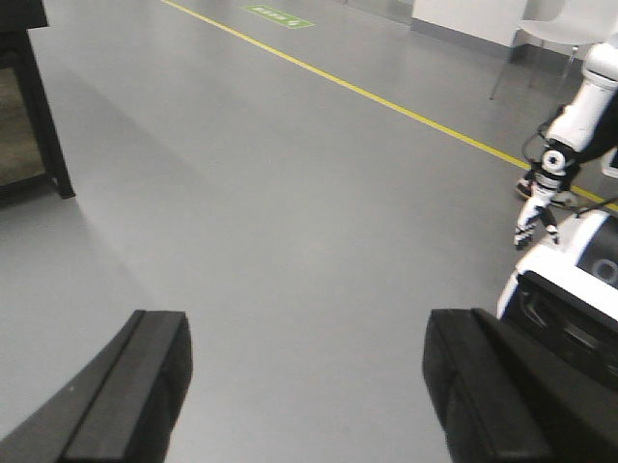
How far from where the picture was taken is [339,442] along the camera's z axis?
1.15 m

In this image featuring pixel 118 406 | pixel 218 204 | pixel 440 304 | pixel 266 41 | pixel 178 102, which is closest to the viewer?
pixel 118 406

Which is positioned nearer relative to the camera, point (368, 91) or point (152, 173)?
point (152, 173)

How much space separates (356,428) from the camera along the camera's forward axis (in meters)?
1.18

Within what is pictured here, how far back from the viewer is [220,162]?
216.5 centimetres

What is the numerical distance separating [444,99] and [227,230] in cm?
187.7

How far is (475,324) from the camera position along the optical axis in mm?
131

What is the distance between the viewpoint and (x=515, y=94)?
3199 millimetres

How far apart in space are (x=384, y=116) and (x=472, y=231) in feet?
3.51

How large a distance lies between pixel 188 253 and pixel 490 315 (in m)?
1.58

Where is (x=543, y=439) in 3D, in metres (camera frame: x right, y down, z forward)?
(0.046, 0.044, 0.094)

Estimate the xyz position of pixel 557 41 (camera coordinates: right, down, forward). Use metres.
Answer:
(1.347, -0.945, 2.600)

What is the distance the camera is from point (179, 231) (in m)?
1.74

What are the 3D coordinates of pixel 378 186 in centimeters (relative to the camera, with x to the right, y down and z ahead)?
(30.6, -13.0, 210.1)

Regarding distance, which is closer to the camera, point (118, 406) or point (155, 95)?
point (118, 406)

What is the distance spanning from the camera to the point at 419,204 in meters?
2.02

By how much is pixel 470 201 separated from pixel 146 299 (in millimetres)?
1383

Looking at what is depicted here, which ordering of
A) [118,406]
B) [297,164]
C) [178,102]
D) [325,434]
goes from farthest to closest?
1. [178,102]
2. [297,164]
3. [325,434]
4. [118,406]

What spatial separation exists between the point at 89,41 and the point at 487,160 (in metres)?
2.75

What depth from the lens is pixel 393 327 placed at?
4.772ft

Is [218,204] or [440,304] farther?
[218,204]

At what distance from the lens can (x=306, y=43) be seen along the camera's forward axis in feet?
12.24

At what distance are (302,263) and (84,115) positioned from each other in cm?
151.0
